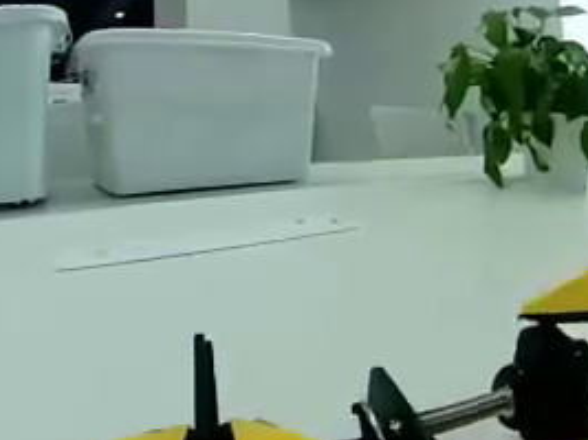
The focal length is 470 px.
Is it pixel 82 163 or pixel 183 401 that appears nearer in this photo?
pixel 183 401

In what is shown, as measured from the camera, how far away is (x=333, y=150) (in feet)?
12.648

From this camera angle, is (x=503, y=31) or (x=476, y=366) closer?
(x=476, y=366)

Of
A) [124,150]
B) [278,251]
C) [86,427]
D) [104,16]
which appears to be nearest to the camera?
[86,427]

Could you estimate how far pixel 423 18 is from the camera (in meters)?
2.832

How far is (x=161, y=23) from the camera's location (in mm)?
2923

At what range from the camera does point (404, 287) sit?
12.03 inches

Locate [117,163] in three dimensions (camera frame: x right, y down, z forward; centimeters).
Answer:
(-25.0, -8.0, 62.4)

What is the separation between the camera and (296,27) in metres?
4.069

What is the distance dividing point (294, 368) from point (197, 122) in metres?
0.524

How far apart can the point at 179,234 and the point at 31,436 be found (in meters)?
0.314

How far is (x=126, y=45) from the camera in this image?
22.30 inches

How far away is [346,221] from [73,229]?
0.960 feet

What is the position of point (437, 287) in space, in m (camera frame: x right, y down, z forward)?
(0.097, 0.045, 0.301)

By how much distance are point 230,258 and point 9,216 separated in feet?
1.088

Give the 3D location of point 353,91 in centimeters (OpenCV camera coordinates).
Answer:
(48.9, -100.1, 355.0)

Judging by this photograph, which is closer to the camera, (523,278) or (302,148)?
(523,278)

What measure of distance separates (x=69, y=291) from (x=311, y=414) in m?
0.195

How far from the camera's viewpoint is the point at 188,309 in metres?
0.266

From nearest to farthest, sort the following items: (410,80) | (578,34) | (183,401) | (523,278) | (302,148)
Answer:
1. (183,401)
2. (523,278)
3. (302,148)
4. (578,34)
5. (410,80)

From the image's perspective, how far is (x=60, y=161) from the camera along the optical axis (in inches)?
27.60

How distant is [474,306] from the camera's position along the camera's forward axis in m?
0.268

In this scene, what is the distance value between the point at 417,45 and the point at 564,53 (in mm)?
2438
